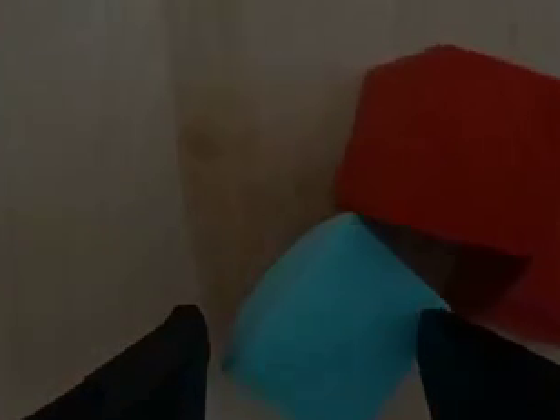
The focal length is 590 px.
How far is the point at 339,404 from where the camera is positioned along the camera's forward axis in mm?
101

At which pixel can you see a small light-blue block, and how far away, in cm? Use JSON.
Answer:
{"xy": [324, 330], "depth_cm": 10.1}

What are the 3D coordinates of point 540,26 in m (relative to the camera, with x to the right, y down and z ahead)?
(0.054, -0.038, 0.125)

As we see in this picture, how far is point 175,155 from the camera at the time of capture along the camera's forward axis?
11.3 centimetres

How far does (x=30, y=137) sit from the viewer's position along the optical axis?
107 mm

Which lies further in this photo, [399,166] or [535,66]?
[535,66]

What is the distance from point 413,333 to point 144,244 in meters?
0.053

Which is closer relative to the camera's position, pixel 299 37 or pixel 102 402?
pixel 102 402

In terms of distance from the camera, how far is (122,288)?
113 mm

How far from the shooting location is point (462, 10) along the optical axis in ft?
0.396

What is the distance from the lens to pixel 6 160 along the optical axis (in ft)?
0.350

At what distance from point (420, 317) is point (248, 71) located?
0.056 metres

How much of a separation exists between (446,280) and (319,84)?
0.158 ft

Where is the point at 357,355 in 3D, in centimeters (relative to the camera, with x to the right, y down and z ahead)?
(1.4, 2.6, 10.3)

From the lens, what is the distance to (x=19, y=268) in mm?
109

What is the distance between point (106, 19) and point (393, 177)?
5.9 cm

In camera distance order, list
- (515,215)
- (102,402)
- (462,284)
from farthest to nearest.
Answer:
(462,284)
(515,215)
(102,402)

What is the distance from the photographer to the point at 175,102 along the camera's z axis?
11.2 centimetres

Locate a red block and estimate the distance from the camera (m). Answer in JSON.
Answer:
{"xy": [466, 150], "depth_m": 0.099}
